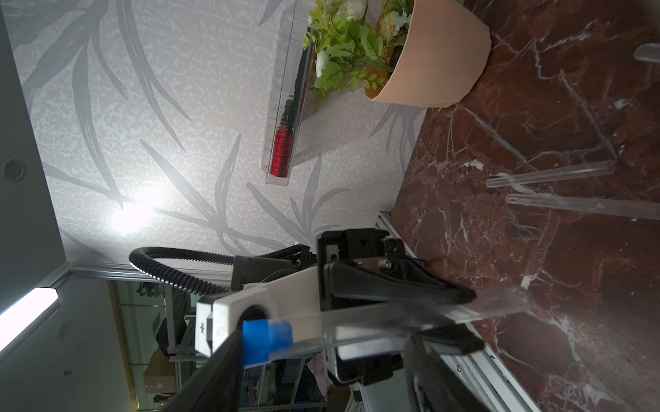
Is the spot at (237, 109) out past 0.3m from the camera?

yes

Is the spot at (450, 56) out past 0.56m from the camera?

no

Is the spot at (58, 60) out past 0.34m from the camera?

yes

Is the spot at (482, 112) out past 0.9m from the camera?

no

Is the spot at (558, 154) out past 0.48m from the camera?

no

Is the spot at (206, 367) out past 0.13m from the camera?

no

